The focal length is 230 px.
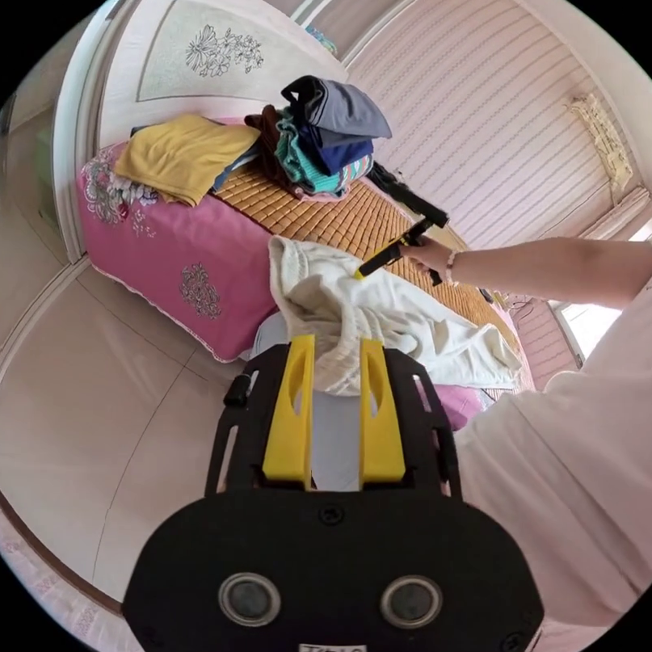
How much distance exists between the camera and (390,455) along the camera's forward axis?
63mm

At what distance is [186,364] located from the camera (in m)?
0.71

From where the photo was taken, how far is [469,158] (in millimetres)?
1503

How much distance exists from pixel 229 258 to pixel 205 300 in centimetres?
13.9

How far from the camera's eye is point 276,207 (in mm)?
508

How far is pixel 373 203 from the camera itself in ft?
3.08

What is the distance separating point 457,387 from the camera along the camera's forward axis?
1.821 ft

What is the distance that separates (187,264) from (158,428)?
0.53 m

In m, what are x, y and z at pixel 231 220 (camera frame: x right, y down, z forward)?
(-0.194, -0.216, 0.416)

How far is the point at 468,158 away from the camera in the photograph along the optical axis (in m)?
1.51

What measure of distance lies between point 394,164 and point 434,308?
1920mm

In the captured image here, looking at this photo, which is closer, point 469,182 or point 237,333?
point 237,333

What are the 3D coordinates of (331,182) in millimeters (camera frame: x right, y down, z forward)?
(11, -375, 532)

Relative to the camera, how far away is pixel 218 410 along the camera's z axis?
69.8 cm

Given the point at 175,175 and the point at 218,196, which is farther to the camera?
the point at 218,196

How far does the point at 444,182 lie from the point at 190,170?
2265 mm

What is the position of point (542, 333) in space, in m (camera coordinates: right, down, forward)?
(2.187, 0.046, 1.654)

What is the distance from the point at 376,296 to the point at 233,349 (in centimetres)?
37.0

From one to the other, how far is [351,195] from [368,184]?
377 mm

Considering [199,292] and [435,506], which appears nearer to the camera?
[435,506]

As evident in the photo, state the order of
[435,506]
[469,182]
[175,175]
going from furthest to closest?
[469,182], [175,175], [435,506]

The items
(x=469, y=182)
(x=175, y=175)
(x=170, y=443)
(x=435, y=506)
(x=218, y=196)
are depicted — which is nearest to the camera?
(x=435, y=506)

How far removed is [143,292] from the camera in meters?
0.54
